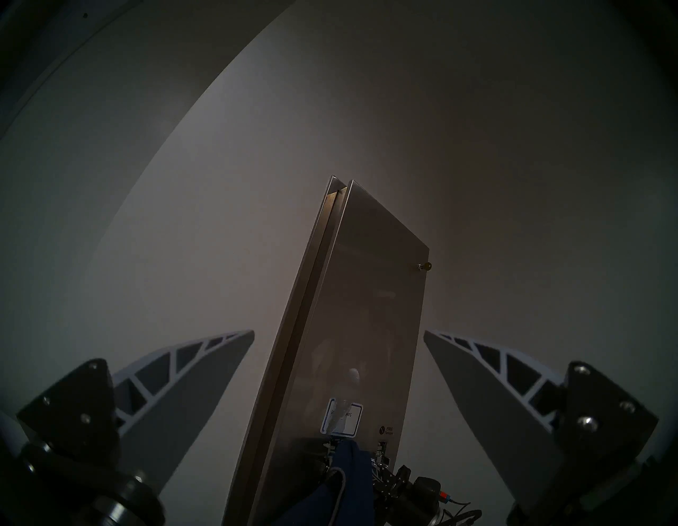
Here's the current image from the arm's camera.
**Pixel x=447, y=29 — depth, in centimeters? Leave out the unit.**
95

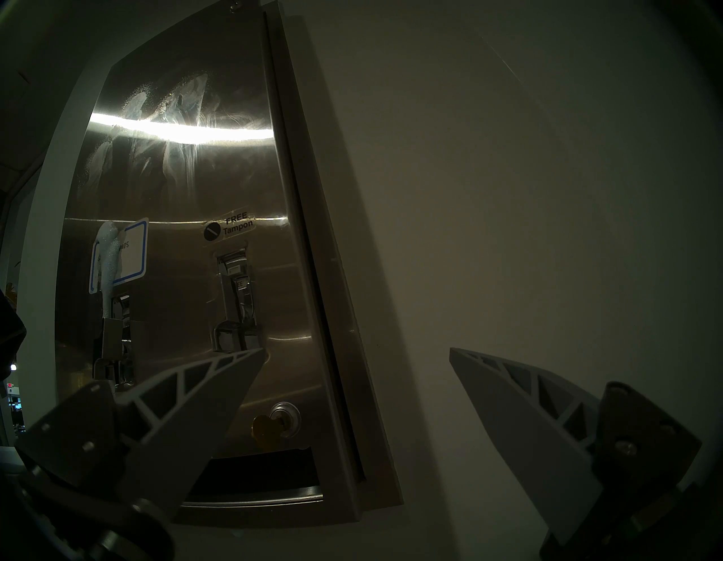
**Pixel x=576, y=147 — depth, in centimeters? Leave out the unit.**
25

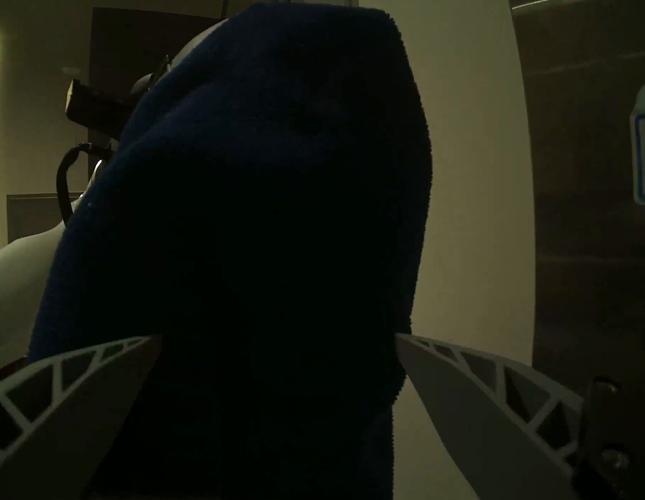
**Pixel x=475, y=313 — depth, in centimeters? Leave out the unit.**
39

